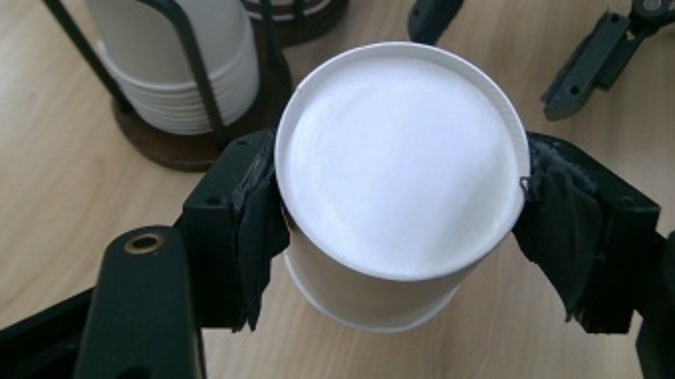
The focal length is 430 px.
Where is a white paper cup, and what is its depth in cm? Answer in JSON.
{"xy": [402, 151], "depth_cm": 9.0}
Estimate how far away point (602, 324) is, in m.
0.077
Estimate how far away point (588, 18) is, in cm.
33.5
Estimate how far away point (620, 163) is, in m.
0.276
